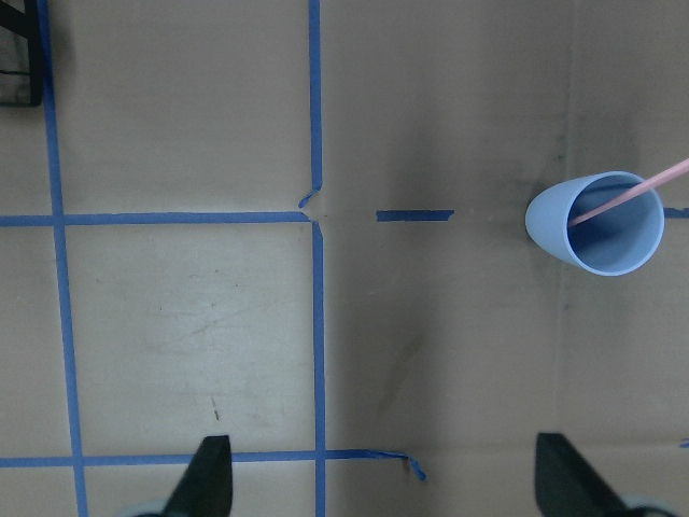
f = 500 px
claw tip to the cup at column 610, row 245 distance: 35 cm.
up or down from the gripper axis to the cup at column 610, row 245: Up.
